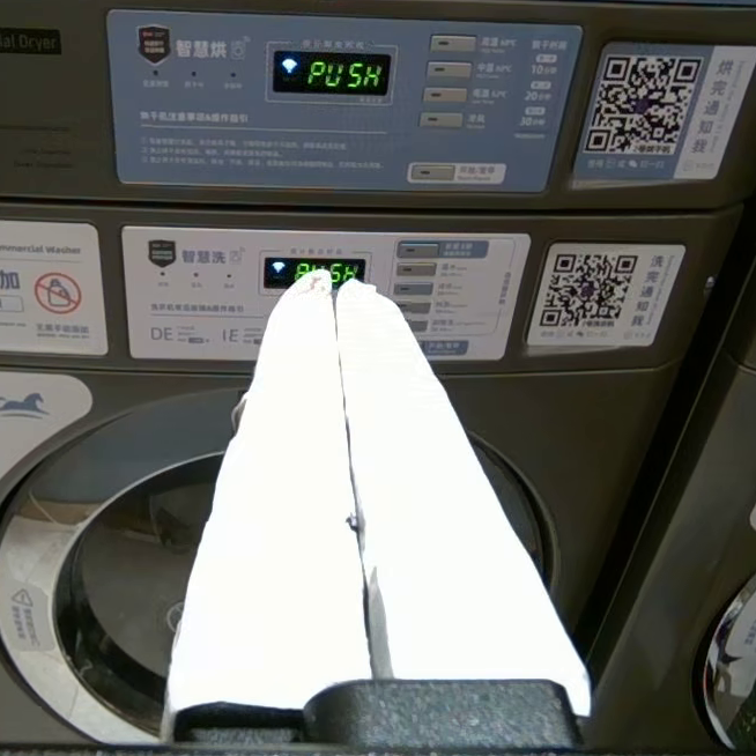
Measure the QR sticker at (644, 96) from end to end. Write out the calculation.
True size: about 6.0 cm
Endpoints: (632, 153), (654, 55)
Size in the image = sqrt((654 - 632)^2 + (153 - 55)^2) = 100 px
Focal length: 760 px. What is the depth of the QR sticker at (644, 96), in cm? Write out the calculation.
Depth = focal length * true size / size in the image = 760 * 6.0 / 100 = 45.6 cm
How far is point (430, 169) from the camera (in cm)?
48.3
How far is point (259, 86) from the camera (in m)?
0.451
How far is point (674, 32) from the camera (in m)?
0.452
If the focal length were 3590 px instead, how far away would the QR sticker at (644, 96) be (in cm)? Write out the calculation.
Depth = focal length * true size / size in the image = 3590 * 6.0 / 100 = 215.4 cm
